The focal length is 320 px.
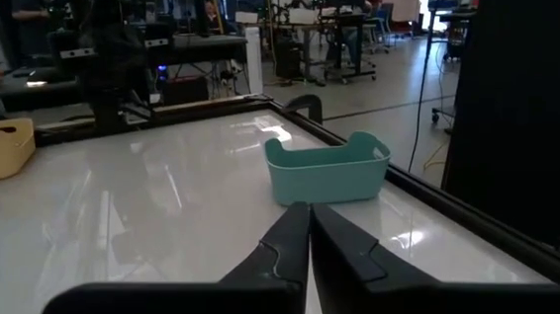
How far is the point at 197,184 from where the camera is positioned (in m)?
0.464

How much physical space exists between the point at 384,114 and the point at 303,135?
2.979 metres

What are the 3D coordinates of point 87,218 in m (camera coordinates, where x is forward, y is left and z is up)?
(0.392, 0.240, -0.077)

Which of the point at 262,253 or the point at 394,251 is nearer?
the point at 262,253

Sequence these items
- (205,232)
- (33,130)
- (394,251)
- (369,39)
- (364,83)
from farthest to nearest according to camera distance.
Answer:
(369,39) > (364,83) > (33,130) > (205,232) > (394,251)

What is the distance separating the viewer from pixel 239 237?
350 millimetres

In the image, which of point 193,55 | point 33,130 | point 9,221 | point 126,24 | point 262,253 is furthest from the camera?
point 193,55

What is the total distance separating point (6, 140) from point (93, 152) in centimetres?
16.4

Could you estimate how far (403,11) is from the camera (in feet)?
17.176

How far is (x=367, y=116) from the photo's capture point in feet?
10.966

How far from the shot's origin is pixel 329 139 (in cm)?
57.6

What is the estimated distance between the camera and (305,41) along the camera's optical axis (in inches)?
193.79

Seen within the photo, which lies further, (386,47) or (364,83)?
(386,47)

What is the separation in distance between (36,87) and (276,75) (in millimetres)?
4348

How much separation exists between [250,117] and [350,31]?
4623mm

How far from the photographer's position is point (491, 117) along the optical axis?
4.291 feet

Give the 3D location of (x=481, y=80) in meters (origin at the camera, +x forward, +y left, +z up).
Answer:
(1.325, -0.829, 0.316)

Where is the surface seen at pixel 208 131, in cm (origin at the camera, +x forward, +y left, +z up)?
(66.6, 14.9, 5.2)

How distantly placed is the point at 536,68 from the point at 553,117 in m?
0.180

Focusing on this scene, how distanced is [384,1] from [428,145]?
3.587 metres

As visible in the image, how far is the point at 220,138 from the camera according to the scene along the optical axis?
2.058 feet

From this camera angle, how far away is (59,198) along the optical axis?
440mm

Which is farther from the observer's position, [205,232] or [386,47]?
[386,47]
